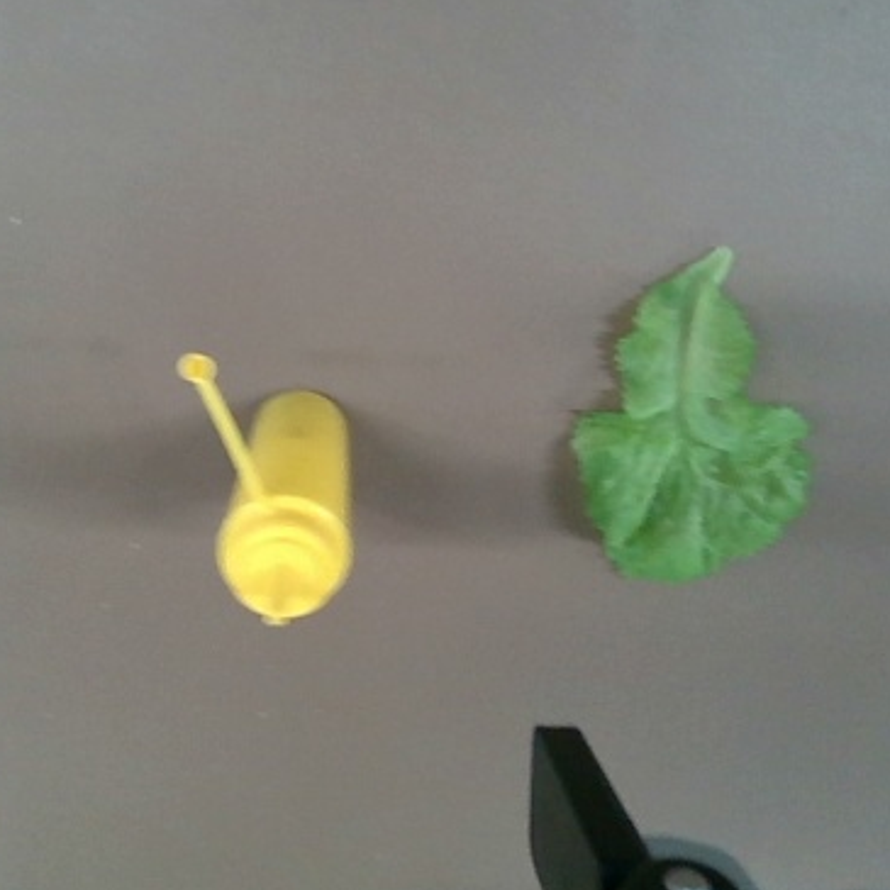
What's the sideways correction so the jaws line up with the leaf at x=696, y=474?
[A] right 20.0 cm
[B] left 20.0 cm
A
